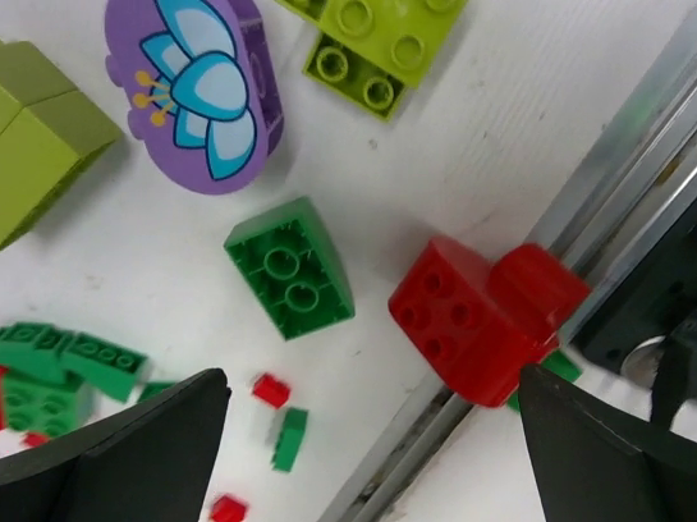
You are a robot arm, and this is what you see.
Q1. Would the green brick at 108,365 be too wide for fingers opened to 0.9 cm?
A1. yep

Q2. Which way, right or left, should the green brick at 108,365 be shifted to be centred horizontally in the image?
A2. right

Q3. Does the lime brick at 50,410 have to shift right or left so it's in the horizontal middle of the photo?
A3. right

